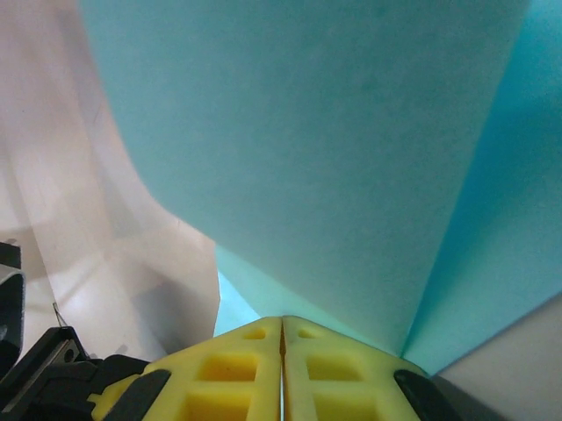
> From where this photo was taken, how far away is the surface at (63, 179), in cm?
About 27 centimetres.
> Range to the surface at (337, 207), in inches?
About 3 inches.
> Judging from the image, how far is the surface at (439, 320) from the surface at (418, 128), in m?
About 0.04 metres.
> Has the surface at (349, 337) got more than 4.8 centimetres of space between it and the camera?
Yes.
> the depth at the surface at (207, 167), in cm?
About 11 centimetres.
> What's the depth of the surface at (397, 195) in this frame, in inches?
About 3 inches.
